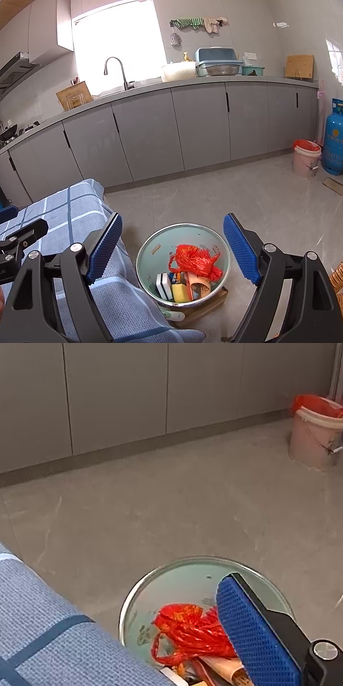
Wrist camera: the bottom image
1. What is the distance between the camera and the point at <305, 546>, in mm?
Estimated at 1113 millimetres.
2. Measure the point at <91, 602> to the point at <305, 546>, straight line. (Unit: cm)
Around 69.7 centimetres.
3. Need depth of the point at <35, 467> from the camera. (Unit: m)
It's 1.212 metres away.
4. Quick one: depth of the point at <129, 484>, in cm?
Somewhere near 128.7 centimetres.
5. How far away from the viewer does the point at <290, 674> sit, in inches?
Roughly 2.9 inches from the viewpoint.
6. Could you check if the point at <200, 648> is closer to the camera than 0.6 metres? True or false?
True
